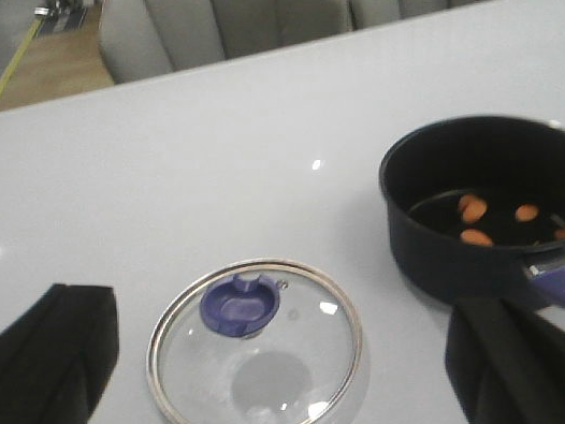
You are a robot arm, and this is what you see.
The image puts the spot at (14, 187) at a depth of 66.4 centimeters.
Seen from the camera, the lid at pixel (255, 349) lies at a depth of 42.6 centimeters.
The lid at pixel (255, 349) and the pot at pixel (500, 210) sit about 25.4 centimeters from each other.
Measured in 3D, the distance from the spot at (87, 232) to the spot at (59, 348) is 52.4 centimeters.
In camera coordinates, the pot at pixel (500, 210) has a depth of 48.3 centimeters.
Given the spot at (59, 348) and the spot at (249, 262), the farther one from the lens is the spot at (249, 262).
